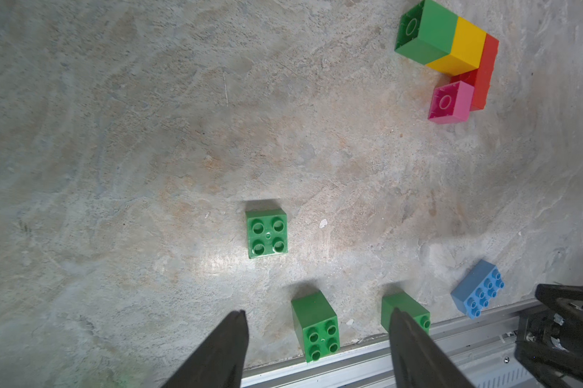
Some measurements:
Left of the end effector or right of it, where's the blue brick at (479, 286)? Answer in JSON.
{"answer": "right"}
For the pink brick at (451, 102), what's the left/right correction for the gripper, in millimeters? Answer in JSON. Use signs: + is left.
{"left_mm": -131}
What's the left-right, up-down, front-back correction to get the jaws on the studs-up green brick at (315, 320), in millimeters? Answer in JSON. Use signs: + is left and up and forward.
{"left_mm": 2, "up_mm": -100, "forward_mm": 70}
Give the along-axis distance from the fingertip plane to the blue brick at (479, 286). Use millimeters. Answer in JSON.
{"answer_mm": 150}
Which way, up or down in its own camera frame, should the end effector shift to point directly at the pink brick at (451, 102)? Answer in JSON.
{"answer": "up"}
